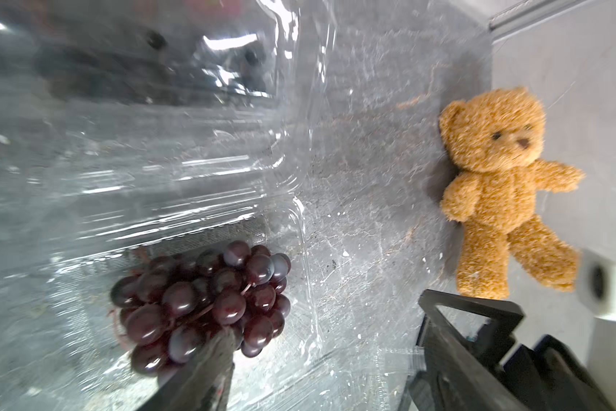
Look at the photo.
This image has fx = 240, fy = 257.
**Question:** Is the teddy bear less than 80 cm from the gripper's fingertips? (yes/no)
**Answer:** Yes.

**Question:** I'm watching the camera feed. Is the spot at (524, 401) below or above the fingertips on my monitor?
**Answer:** Below.

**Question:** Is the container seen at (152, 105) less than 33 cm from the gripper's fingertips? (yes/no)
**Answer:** Yes.

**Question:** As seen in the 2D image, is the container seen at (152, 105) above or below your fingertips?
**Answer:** Above.

